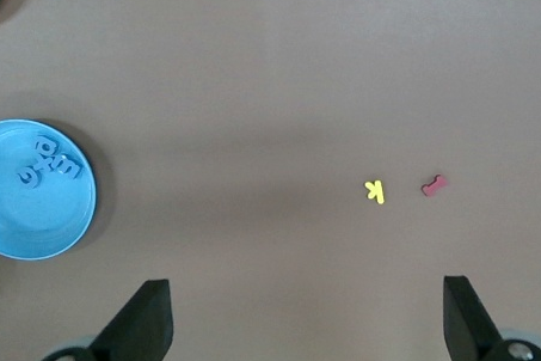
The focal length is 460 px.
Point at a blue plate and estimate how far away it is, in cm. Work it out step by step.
Pixel: (23, 181)
Edge pixels: (24, 120), (24, 258)
Apparent size = 258 − 120 = 138 px
Actual size ≈ 19.8 cm
Depth = focal length × actual size ÷ apparent size = 460 × 19.8 ÷ 138 = 66.0 cm
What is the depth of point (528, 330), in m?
0.671
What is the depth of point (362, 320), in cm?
67.3
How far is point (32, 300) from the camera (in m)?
0.679
